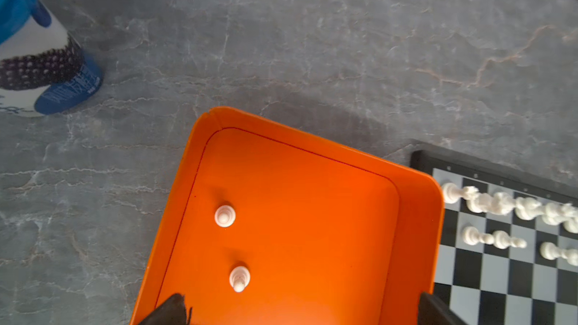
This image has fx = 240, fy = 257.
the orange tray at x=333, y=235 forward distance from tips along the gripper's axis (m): 0.105
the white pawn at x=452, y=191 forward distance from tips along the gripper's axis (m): 0.126
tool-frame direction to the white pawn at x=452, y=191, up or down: down
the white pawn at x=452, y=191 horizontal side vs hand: right
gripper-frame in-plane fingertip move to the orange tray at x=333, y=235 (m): 0.028 right, then 0.060 down
